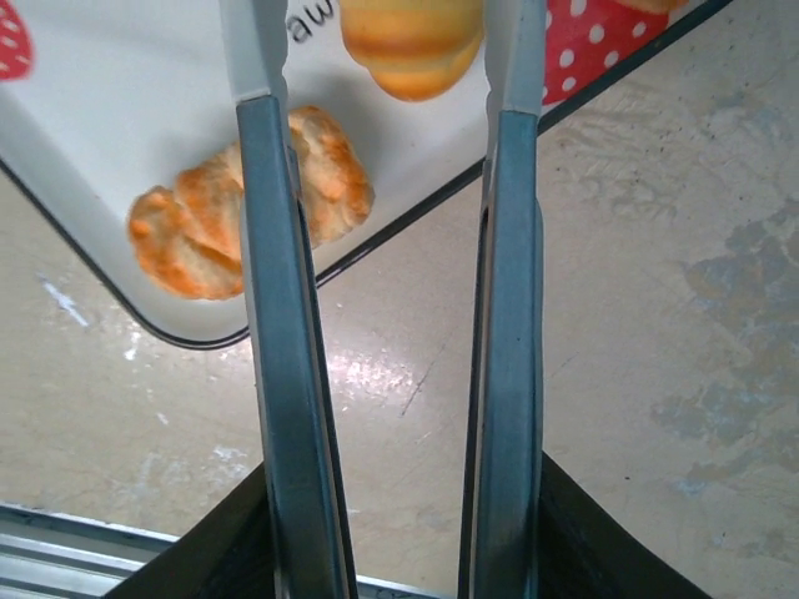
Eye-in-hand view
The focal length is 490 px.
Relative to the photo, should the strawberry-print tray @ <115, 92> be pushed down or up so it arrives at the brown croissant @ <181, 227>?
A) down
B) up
A)
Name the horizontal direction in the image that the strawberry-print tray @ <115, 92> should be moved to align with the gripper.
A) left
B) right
B)
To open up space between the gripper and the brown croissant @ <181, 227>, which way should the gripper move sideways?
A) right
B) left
A)
